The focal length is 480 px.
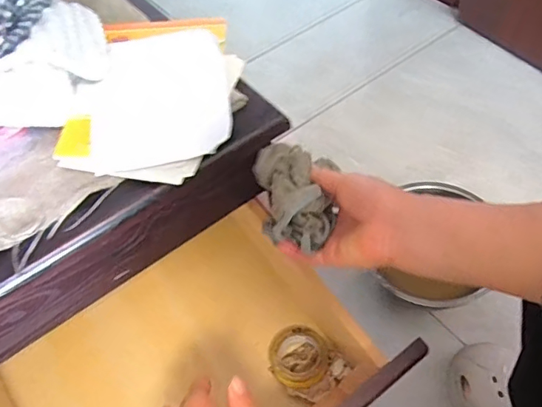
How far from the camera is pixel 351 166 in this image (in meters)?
0.88

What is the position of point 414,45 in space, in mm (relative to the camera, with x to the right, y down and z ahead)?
(308, -337, 1033)

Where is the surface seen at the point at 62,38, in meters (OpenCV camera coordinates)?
(-0.162, -0.128, 0.394)

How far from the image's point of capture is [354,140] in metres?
0.92

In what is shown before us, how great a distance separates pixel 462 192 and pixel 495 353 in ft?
0.82

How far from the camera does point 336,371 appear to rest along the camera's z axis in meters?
0.51

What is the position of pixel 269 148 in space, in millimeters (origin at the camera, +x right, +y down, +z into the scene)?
(-1, -48, 425)

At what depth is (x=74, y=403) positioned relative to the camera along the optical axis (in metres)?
0.50

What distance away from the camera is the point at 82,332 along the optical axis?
1.715 feet

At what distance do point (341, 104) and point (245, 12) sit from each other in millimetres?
544

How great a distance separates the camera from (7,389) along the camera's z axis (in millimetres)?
487

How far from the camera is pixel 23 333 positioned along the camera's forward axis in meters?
0.39

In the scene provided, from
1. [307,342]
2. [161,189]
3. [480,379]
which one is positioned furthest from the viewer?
[480,379]

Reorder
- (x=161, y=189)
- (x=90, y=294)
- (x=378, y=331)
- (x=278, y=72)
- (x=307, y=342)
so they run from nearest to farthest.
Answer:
(x=161, y=189)
(x=90, y=294)
(x=307, y=342)
(x=378, y=331)
(x=278, y=72)

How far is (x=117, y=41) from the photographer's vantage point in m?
0.46

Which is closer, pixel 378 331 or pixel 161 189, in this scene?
pixel 161 189

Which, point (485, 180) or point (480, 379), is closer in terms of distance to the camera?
point (480, 379)

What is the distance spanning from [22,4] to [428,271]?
14.73 inches

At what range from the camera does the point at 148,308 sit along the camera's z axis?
21.36 inches

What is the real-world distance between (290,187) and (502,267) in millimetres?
173

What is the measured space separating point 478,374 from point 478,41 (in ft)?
2.34

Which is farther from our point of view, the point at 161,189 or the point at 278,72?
the point at 278,72

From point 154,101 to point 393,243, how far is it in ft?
0.74
